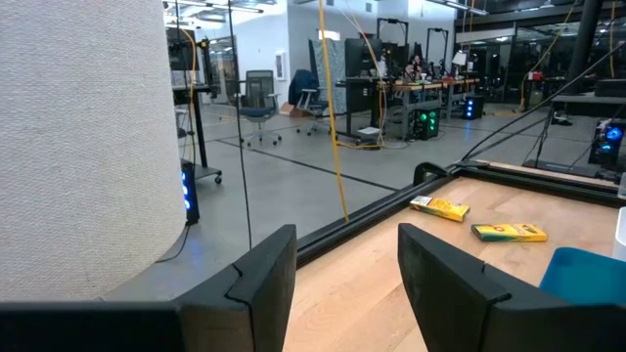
the textured white cylinder @ x=92, y=208 lateral side:
Left
axial distance tip to the textured white cylinder @ x=92, y=208:
0.022 metres
